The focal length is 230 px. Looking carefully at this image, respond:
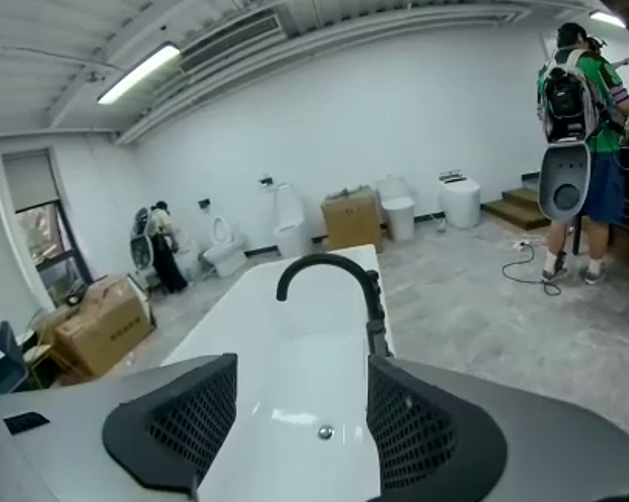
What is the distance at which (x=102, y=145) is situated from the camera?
8.829ft

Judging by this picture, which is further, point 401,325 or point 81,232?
point 81,232

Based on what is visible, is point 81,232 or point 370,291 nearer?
point 370,291

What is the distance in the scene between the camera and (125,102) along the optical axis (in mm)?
2415

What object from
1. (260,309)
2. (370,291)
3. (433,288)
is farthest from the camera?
(433,288)

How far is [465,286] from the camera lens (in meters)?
1.57

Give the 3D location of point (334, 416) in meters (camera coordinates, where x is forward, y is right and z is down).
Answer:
(0.846, 0.090, 0.675)

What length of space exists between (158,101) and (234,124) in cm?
121.0

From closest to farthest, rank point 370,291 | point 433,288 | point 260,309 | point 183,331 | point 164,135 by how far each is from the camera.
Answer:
point 370,291 → point 260,309 → point 433,288 → point 183,331 → point 164,135

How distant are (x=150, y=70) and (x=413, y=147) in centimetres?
318.8

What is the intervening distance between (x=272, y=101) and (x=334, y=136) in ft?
3.26

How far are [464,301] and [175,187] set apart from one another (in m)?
4.20

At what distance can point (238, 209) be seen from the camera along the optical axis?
11.373 feet

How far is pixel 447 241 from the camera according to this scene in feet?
7.67

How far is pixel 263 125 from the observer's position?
9.738 ft

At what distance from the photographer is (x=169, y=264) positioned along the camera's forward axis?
291.0 cm

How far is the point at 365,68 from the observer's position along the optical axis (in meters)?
2.52

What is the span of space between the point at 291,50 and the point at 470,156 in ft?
8.63

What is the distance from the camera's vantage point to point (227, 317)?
1.02m

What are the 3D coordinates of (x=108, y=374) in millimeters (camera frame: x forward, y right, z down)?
(1477, -1773, 1105)

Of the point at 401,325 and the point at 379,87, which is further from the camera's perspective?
the point at 379,87

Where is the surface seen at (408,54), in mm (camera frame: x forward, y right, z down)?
(2368, 1252, -2497)

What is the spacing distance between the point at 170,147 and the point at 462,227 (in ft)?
14.52
